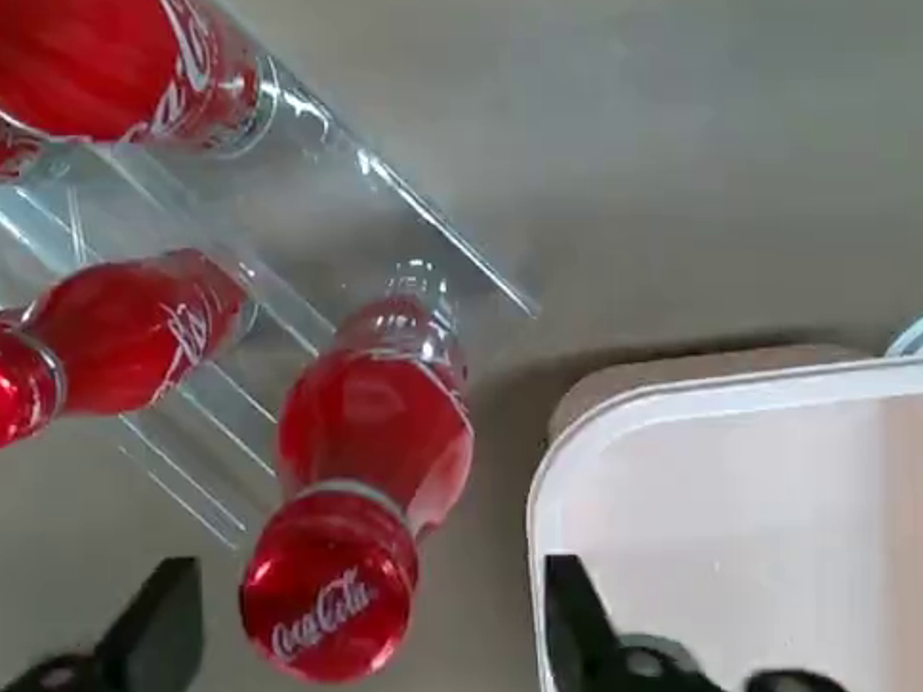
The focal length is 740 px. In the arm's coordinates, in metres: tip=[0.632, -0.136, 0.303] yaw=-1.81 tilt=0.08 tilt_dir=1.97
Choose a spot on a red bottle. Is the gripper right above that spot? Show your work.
Red bottle: pixel (117, 334)
Going straight down, the gripper lands at: (377, 572)
Error right in the image ≈ -0.091 m
Error up in the image ≈ 0.036 m
Image right, in the arm's axes = (cos(yaw), sin(yaw)) = (cos(-1.81), sin(-1.81)) = (-0.237, -0.972)
Image up, in the arm's axes = (-sin(yaw), cos(yaw)) = (0.972, -0.237)
Move = error right × image right + error up × image up = -0.091 × (-0.237, -0.972) + 0.036 × (0.972, -0.237) = (0.057, 0.080) m
Target = tip + move = (0.632, -0.136) + (0.057, 0.080) = (0.689, -0.056) m
Length of the move = √(0.057² + 0.080²) = 0.098 m
Lined up (within 0.02 m)? 0.098 ≥ 0.02, so no
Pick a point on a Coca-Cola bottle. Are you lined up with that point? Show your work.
Coca-Cola bottle: pixel (374, 426)
Going straight down, the gripper lands at: (377, 572)
Error right in the image ≈ -0.002 m
Error up in the image ≈ 0.029 m
Image right, in the arm's axes = (cos(yaw), sin(yaw)) = (cos(-1.81), sin(-1.81)) = (-0.237, -0.972)
Image up, in the arm's axes = (-sin(yaw), cos(yaw)) = (0.972, -0.237)
Move = error right × image right + error up × image up = -0.002 × (-0.237, -0.972) + 0.029 × (0.972, -0.237) = (0.029, -0.005) m
Target = tip + move = (0.632, -0.136) + (0.029, -0.005) = (0.661, -0.141) m
Length of the move = √(0.029² + (-0.005)²) = 0.029 m
Lined up (within 0.02 m)? 0.029 ≥ 0.02, so no
